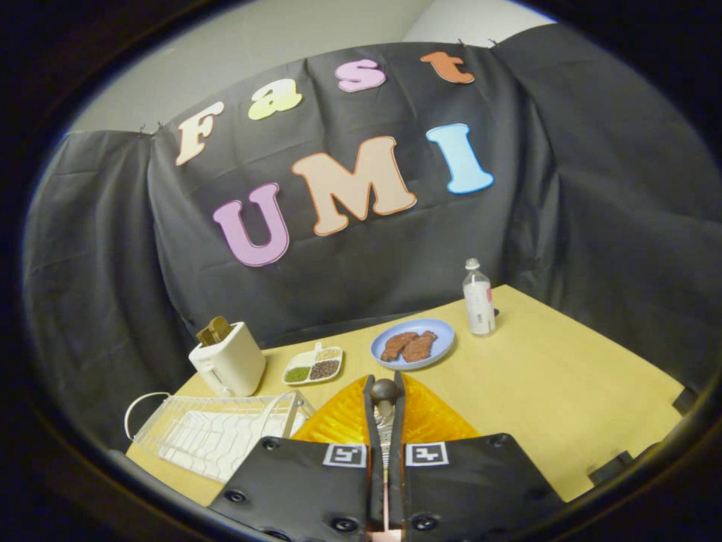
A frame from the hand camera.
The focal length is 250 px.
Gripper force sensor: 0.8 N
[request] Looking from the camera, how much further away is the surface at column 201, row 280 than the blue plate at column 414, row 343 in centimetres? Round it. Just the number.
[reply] 35
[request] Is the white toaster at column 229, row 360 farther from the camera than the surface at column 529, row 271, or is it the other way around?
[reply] surface at column 529, row 271
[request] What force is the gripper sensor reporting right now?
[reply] The gripper force sensor reads 0.8 N.
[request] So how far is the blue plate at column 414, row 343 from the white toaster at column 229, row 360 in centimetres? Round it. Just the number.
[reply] 46
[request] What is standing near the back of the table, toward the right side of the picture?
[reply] It is a clear bottle with a label and a cap.
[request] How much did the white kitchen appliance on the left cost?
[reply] Can't tell from the photo.
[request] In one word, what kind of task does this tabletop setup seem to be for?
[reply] Cooking
